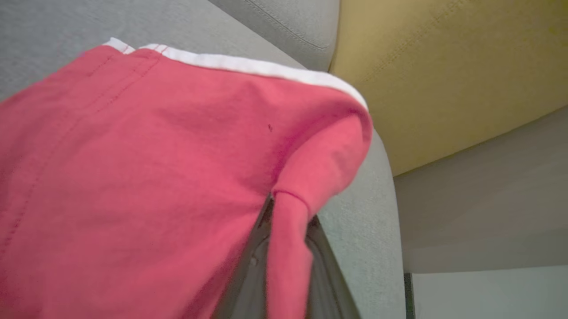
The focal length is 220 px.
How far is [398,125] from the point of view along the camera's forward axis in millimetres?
416

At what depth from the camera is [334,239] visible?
0.199m

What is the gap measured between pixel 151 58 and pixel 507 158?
1.900 feet

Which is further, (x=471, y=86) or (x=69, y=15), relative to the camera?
(x=471, y=86)

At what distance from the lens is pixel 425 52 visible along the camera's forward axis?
0.309 meters

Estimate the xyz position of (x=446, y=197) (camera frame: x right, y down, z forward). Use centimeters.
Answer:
(35.3, 4.5, 47.1)

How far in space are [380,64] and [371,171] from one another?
188mm

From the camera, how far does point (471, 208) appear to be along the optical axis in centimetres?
42.5

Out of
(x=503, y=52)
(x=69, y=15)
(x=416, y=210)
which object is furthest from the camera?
(x=416, y=210)

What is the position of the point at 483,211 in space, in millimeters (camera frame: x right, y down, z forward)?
(381, 65, 408)

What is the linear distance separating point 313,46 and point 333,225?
354 millimetres

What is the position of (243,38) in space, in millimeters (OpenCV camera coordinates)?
(-46, -157, 244)

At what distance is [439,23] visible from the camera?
0.284m

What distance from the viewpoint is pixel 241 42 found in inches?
9.39

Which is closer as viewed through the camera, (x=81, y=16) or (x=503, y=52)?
(x=81, y=16)

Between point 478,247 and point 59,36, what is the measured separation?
25.84 inches

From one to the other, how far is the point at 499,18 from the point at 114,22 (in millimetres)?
415

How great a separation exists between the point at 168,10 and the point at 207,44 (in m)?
0.044

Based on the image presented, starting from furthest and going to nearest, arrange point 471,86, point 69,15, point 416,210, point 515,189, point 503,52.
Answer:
point 416,210, point 515,189, point 471,86, point 503,52, point 69,15

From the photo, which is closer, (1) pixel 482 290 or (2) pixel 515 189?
(2) pixel 515 189

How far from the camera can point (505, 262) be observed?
476mm

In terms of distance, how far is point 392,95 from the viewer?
37.1cm

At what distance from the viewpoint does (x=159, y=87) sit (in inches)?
5.91
